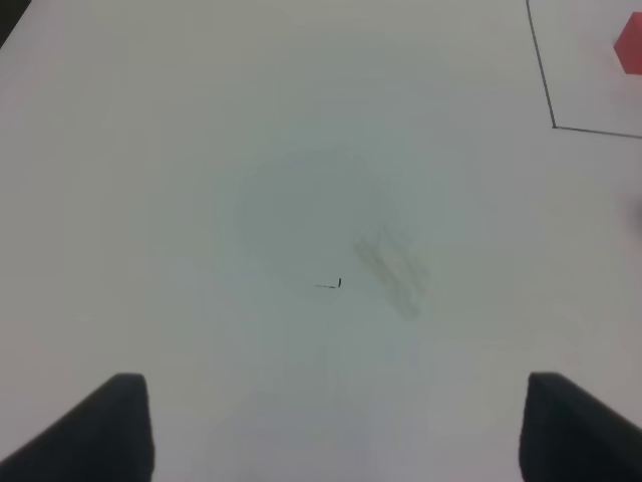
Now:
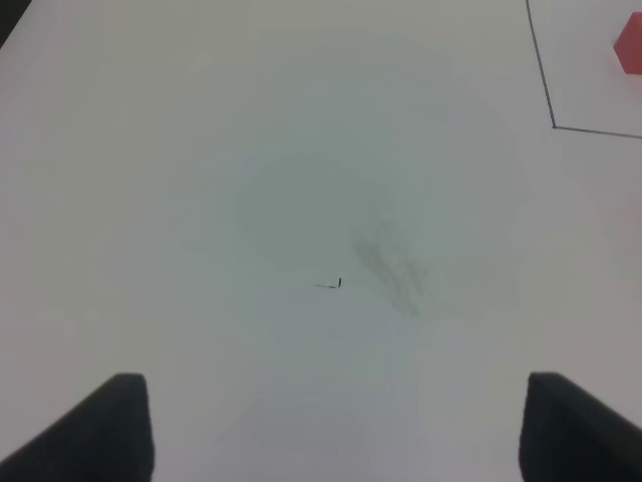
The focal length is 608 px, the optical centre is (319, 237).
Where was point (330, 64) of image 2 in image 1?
[330, 64]
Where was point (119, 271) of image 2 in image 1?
[119, 271]
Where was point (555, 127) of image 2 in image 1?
[555, 126]
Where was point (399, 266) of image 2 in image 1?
[399, 266]
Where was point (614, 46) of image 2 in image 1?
[614, 46]
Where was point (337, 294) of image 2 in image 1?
[337, 294]
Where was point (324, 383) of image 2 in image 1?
[324, 383]
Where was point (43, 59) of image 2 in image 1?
[42, 59]
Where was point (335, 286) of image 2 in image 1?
[335, 286]
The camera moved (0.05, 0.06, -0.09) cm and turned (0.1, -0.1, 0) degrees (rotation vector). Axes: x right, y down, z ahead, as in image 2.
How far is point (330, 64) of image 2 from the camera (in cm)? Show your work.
In image 1: (330, 64)
Lens distortion: small
Without the rotation = (330, 64) rotated by (-0.1, 0.1, 0) degrees = (331, 65)
Disparity in x = 331 − 330 = 1 px, too small to triangulate
Depth ≈ 57.5 cm
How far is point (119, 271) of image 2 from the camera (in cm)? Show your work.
In image 1: (119, 271)
Lens distortion: small
Without the rotation = (119, 271) rotated by (-0.1, 0.1, 0) degrees = (120, 272)
Disparity in x = 120 − 119 = 1 px, too small to triangulate
Depth ≈ 40.8 cm
